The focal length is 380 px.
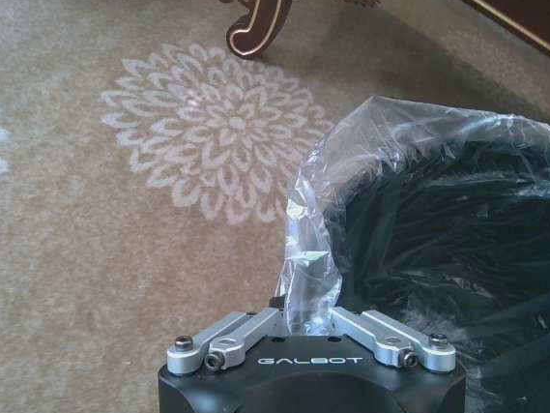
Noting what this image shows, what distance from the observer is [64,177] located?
21.14 inches

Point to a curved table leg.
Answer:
(259,22)

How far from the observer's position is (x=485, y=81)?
1276 mm

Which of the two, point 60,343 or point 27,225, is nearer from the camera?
point 60,343

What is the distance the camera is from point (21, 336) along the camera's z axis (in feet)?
1.37

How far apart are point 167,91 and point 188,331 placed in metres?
0.44

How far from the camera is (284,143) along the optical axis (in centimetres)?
74.2

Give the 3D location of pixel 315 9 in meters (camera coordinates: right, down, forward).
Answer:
(0.117, -0.563, 1.095)

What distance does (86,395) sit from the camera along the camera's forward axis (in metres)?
0.41

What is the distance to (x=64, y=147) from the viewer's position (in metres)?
0.56

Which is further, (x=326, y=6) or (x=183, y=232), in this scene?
(x=326, y=6)

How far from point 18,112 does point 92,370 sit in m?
0.39

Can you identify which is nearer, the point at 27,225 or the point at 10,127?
the point at 27,225

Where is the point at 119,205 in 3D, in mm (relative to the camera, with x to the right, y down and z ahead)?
(-222, -1, 545)

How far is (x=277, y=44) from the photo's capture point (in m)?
0.92

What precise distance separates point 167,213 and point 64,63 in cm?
33.1

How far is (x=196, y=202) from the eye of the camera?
1.955ft

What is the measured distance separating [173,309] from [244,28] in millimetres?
595
